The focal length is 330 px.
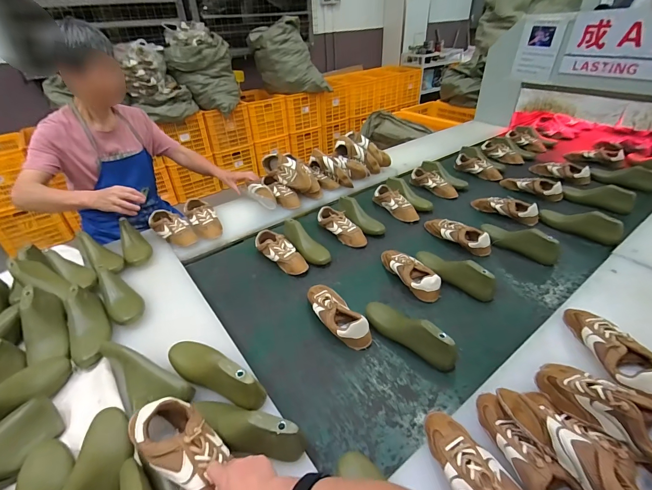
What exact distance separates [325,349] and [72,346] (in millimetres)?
572

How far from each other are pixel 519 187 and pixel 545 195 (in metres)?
0.101

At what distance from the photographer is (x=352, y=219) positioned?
1.207 m

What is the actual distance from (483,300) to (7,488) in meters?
1.033

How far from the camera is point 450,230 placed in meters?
1.088

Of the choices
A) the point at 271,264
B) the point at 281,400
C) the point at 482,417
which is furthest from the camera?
the point at 271,264

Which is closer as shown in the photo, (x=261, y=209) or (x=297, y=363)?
(x=297, y=363)

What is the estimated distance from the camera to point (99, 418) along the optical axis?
58.6 centimetres

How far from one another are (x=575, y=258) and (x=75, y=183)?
1.693 meters

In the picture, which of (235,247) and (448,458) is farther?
(235,247)

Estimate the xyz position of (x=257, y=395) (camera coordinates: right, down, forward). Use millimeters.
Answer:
(-125, 275, 597)

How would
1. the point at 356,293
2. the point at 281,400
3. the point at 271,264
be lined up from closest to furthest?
the point at 281,400
the point at 356,293
the point at 271,264

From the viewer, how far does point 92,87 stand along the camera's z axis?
1074mm

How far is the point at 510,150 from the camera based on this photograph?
5.392 feet

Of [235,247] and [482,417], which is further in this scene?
[235,247]

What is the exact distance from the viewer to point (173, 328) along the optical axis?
79.8 cm

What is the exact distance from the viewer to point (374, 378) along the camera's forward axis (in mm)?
716

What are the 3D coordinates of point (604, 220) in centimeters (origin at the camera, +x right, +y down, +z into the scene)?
(90.5, -8.0, 106.4)

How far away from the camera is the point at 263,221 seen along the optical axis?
122.0 cm

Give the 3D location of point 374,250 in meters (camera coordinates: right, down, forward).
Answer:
(0.160, 0.020, 1.078)

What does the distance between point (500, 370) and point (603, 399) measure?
0.221 metres

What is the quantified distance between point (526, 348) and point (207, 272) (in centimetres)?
88.8

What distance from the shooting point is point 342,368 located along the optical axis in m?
0.739
